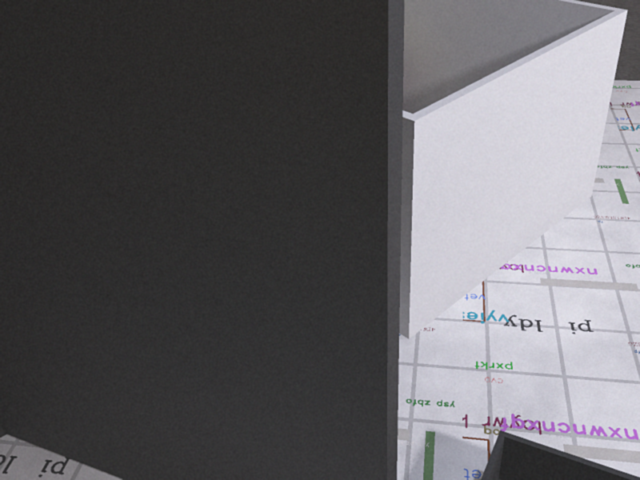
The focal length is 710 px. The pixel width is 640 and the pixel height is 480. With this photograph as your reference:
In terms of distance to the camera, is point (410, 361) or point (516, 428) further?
point (410, 361)

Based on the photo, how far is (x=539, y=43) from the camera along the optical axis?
0.613 m

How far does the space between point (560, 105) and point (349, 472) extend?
34.3 centimetres

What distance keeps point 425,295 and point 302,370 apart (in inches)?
8.69

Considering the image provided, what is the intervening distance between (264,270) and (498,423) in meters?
0.237

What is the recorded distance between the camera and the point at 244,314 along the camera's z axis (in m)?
0.289

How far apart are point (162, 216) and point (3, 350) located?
0.175 meters

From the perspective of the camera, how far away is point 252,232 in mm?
262

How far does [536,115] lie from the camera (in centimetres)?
51.3

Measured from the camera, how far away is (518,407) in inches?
17.66

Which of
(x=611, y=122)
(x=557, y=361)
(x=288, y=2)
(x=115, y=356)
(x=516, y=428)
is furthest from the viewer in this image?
(x=611, y=122)

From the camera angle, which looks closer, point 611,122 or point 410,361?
point 410,361

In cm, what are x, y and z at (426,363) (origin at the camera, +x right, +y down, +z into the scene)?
(7.3, 8.5, 48.5)

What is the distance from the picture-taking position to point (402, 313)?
49.8cm

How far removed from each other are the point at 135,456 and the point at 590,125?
1.436ft

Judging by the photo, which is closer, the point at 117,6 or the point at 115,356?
the point at 117,6

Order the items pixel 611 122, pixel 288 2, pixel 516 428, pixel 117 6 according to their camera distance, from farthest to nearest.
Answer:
pixel 611 122
pixel 516 428
pixel 117 6
pixel 288 2

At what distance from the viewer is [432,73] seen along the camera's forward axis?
2.342ft

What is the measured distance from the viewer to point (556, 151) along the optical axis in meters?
0.560

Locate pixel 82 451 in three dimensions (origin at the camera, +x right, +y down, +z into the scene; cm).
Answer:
(-14.0, 12.5, 41.8)

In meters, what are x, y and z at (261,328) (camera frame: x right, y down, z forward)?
(-0.024, 0.036, 0.290)

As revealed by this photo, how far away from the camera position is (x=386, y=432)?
0.960ft

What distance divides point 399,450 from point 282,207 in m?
0.233
